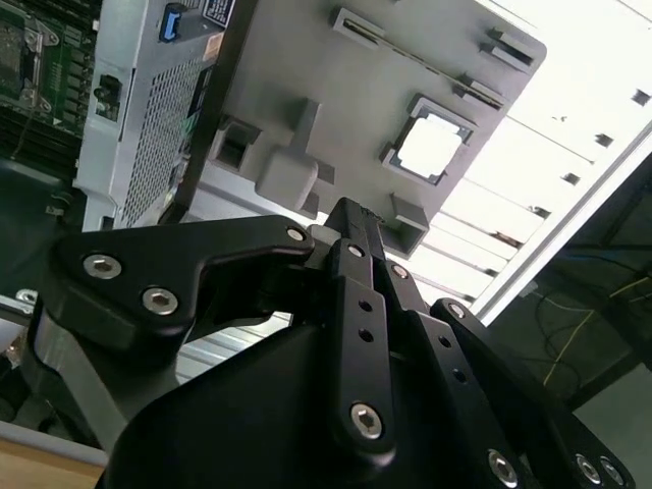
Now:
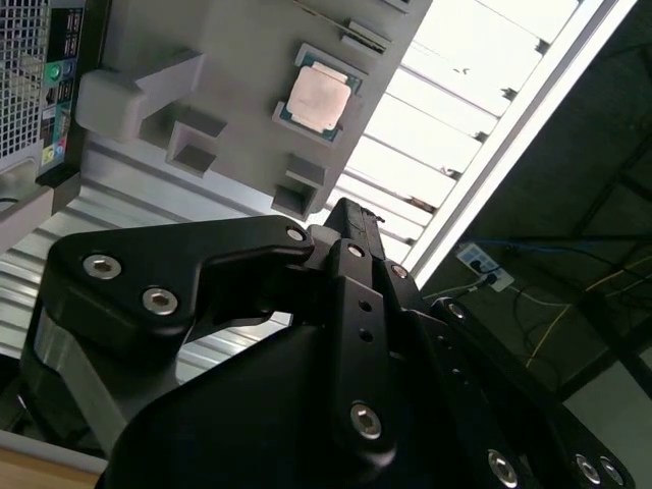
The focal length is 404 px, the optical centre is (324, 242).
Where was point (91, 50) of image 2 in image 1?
[215, 101]
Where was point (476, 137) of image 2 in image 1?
[566, 178]
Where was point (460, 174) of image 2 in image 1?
[548, 213]
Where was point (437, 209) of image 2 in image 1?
[522, 244]
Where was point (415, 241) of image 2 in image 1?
[496, 273]
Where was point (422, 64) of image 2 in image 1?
[525, 114]
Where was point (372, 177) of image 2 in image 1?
[464, 215]
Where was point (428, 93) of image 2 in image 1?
[528, 140]
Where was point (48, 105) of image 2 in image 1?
[178, 155]
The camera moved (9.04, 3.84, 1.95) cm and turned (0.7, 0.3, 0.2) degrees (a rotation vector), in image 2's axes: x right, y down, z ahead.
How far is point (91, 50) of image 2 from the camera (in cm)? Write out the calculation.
Match in image 1: (215, 101)
Lens distortion: small
Corrected for the turn = (215, 101) rotated by (-0.7, -0.3, -0.2) degrees = (213, 107)
Parallax in x = 213 - 91 = 122 px
Pixels from centre = 213 - 324 = -111 px
Depth = (focal length * move right - pixels from centre * move ahead) / parallax = (404 * 9.04 - (-111) * 1.95) / 122 = (3652.16 - (-216.45)) / 122 = 3868.61 / 122 = 31.7 cm
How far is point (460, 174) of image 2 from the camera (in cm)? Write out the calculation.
Match in image 1: (548, 213)
Lens distortion: small
Corrected for the turn = (548, 213) rotated by (-0.7, -0.3, -0.2) degrees = (545, 217)
Parallax in x = 545 - 460 = 85 px
Pixels from centre = 545 - 324 = 221 px
Depth = (focal length * move right - pixels from centre * move ahead) / parallax = (404 * 9.04 - 221 * 1.95) / 85 = (3652.16 - 430.95) / 85 = 3221.21 / 85 = 37.9 cm
